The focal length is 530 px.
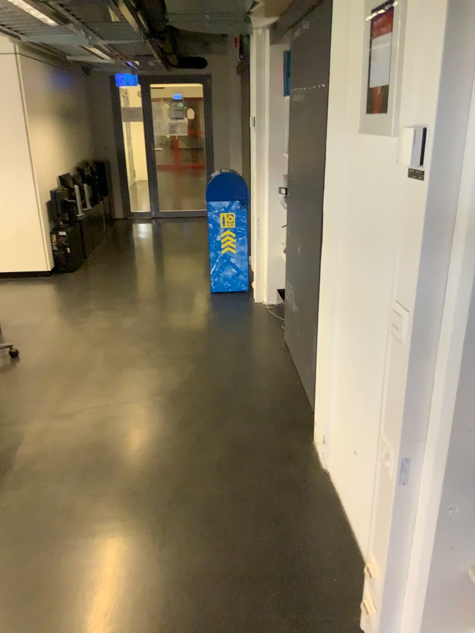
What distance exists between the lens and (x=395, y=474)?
1343 mm

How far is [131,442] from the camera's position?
2.66 metres

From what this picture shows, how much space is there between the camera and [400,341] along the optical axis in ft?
4.13

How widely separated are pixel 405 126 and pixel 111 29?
10.4 feet

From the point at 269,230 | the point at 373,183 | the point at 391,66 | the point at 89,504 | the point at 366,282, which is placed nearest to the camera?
the point at 391,66

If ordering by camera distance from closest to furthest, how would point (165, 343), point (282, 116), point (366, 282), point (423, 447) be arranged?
point (423, 447) < point (366, 282) < point (165, 343) < point (282, 116)

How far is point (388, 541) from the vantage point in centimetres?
142

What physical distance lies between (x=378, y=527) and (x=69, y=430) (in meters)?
1.84

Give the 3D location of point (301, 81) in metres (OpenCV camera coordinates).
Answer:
(0.39, -1.37, 3.16)

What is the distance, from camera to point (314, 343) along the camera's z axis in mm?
2693

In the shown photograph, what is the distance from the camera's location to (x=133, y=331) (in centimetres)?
400

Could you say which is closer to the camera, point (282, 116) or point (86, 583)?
point (86, 583)

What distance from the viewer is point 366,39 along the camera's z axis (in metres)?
1.62

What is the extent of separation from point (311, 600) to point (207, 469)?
0.81 m

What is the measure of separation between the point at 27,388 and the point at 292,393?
5.27ft

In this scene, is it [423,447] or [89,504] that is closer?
[423,447]

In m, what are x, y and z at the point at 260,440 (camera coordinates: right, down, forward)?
(0.12, 0.66, 2.67)

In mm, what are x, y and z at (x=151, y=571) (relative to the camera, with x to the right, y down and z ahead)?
(-310, 950, 1906)

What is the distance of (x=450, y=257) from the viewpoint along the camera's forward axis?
1104 mm

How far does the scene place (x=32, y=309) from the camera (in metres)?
4.45

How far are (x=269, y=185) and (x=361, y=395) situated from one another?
2.83 meters

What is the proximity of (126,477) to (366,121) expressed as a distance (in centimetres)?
180

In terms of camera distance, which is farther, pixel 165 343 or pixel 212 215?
pixel 212 215
